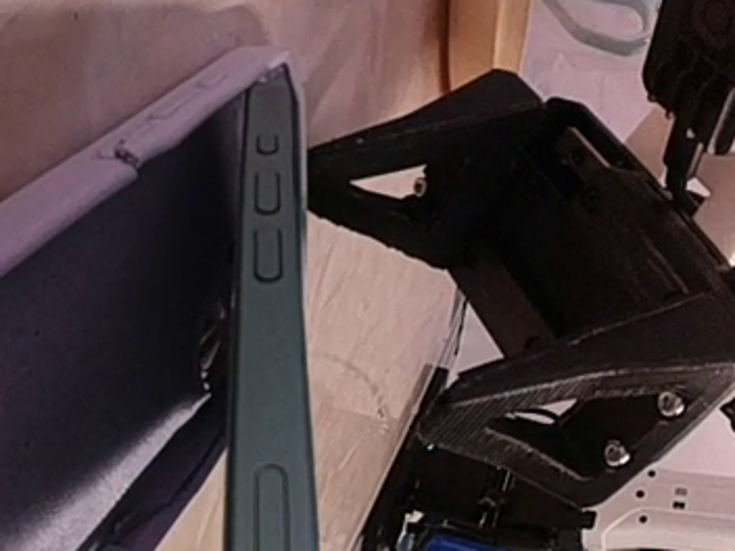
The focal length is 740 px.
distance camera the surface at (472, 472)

0.535 metres

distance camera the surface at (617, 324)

0.159 metres

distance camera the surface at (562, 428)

0.185 metres

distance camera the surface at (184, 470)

0.142 metres

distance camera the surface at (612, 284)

0.199 metres

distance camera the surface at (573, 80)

0.586 metres

